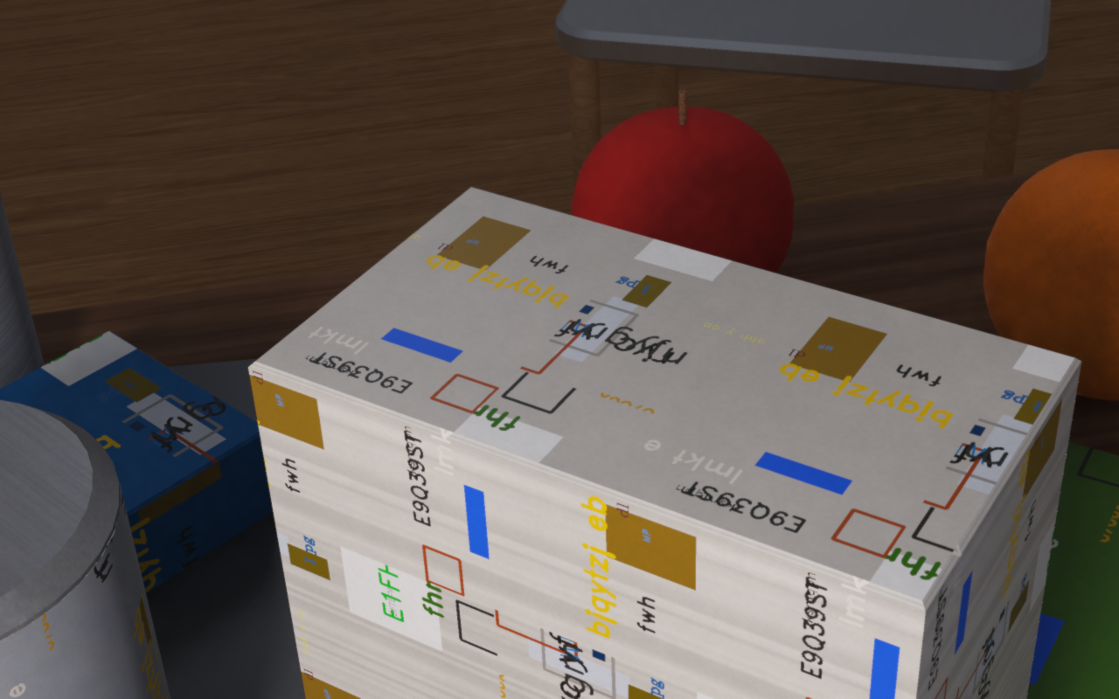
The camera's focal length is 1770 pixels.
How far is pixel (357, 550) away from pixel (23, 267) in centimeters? 201.7
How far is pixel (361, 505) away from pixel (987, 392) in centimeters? 8.9
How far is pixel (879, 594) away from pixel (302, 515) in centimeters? 9.4
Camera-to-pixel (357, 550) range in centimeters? 26.1
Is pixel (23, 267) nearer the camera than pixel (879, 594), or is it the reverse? pixel (879, 594)
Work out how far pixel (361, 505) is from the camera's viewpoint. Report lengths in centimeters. 25.5
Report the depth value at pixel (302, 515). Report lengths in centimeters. 26.4
